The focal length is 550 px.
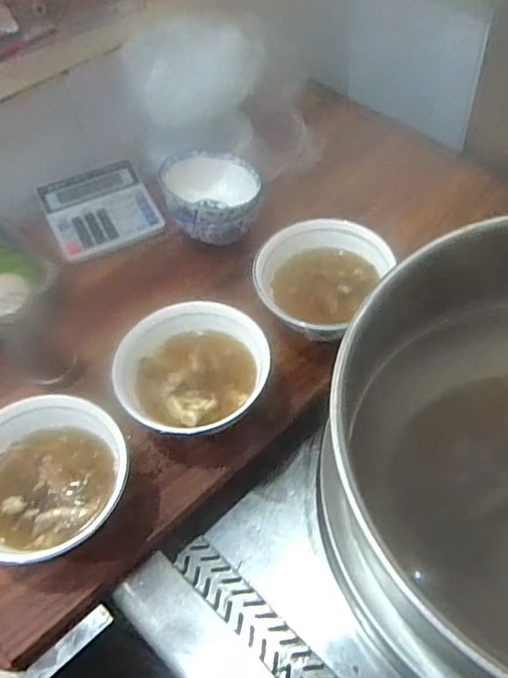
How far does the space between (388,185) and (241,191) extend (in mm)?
247

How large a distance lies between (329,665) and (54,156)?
32.69 inches

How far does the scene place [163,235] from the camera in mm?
915

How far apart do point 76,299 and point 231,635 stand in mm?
492

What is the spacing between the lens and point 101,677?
2.300ft

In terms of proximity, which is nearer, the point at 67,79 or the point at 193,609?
the point at 193,609

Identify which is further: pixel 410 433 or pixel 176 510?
pixel 410 433

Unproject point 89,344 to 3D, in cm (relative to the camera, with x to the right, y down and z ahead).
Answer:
(-21.4, 1.5, 77.2)

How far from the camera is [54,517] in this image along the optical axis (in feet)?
1.936

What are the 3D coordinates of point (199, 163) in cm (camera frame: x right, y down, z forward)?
(-7.2, -24.7, 86.8)

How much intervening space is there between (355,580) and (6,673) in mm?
390

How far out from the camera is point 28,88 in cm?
87.3

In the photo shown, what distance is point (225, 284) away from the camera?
2.740 ft

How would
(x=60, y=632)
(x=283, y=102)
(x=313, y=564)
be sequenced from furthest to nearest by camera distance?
(x=283, y=102) → (x=313, y=564) → (x=60, y=632)

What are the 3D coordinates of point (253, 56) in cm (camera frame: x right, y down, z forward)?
(0.8, -40.1, 87.8)

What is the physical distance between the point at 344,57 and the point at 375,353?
72.6 cm

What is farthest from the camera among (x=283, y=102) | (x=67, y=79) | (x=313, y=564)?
(x=283, y=102)

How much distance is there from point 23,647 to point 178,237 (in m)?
0.597

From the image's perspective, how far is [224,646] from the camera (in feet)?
1.935

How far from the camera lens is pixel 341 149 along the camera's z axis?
0.988m

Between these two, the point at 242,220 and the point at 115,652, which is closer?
the point at 115,652

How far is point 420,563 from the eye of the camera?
0.700 metres

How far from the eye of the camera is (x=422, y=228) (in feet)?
2.905
